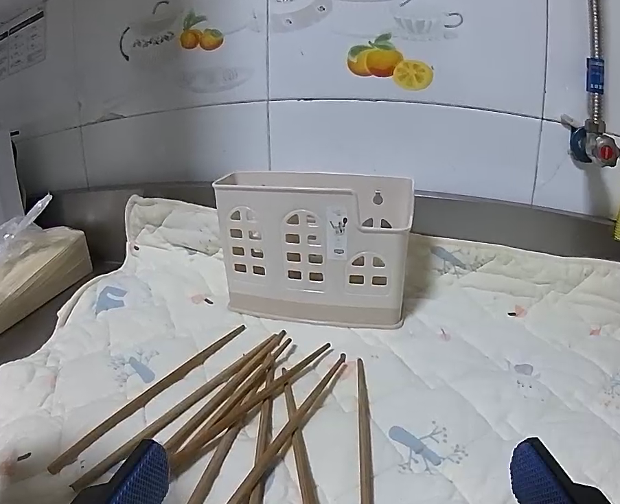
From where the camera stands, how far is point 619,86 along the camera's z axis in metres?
0.37

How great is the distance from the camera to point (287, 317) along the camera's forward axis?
0.44 m

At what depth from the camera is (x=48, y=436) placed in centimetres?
27.6

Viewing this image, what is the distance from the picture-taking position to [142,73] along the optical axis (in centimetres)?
53.7

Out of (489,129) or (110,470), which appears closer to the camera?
(110,470)

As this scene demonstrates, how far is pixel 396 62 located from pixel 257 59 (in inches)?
6.66

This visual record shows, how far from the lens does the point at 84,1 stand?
51.1 cm

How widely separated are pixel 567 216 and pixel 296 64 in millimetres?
367

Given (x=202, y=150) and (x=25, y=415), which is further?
(x=202, y=150)

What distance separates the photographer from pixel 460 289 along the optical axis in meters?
0.47

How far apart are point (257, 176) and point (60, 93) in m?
0.43

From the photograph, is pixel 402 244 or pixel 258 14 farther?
pixel 258 14

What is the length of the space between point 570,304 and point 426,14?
14.85 inches

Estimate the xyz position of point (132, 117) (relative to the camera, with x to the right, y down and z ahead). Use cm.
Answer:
(-26.0, -20.7, 56.7)

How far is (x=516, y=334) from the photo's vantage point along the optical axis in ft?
1.31

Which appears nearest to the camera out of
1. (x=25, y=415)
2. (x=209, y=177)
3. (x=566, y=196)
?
(x=25, y=415)

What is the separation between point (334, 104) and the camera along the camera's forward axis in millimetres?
490

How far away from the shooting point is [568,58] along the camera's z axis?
38.5cm

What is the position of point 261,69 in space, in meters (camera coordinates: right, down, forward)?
(-0.062, -0.231, 0.496)

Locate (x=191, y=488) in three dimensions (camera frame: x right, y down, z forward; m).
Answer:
(-0.081, 0.153, 0.240)

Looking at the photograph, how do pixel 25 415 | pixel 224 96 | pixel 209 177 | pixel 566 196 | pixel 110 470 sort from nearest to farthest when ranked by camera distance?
1. pixel 110 470
2. pixel 25 415
3. pixel 566 196
4. pixel 224 96
5. pixel 209 177

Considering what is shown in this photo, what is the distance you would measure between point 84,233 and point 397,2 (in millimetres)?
572

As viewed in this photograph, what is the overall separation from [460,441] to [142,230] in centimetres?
49.4
